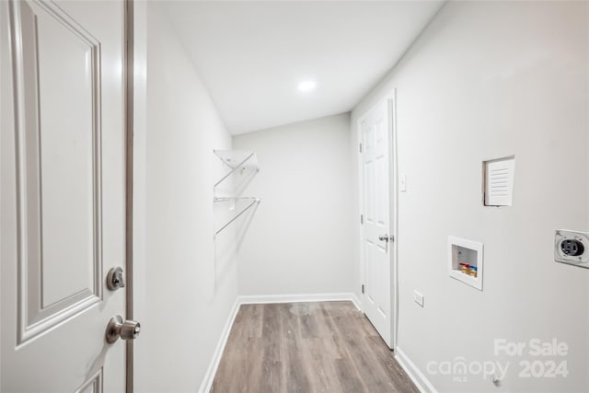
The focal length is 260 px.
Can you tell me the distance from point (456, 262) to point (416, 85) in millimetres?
1177

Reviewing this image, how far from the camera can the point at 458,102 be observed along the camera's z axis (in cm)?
137

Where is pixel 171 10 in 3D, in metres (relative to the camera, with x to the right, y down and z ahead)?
(-0.54, -0.82, 1.14)

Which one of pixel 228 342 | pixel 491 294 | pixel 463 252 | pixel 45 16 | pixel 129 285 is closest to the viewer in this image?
pixel 45 16

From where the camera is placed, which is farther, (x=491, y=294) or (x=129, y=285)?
(x=491, y=294)

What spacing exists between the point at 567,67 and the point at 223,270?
250cm

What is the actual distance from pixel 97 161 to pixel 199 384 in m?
1.59

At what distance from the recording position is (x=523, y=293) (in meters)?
1.03

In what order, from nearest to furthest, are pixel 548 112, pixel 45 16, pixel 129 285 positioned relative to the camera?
pixel 45 16
pixel 129 285
pixel 548 112

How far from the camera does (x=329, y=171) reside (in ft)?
10.9

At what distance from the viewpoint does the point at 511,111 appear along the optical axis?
107 centimetres

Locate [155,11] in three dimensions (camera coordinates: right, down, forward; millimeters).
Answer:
(-567, -757, 1061)

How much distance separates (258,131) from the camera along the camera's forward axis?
3252 mm

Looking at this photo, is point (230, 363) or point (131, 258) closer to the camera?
point (131, 258)

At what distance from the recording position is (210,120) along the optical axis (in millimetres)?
2018

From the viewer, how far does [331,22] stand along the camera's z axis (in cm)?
142

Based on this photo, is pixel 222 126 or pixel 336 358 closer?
pixel 336 358

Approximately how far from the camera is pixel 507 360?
111 cm

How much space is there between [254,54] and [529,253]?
5.53 feet

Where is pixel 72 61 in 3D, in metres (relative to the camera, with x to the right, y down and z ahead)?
(-0.48, -0.29, 0.56)

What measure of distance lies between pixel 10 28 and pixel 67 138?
0.20 metres

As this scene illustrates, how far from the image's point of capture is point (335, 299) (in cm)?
329

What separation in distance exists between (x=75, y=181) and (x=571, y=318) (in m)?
1.50
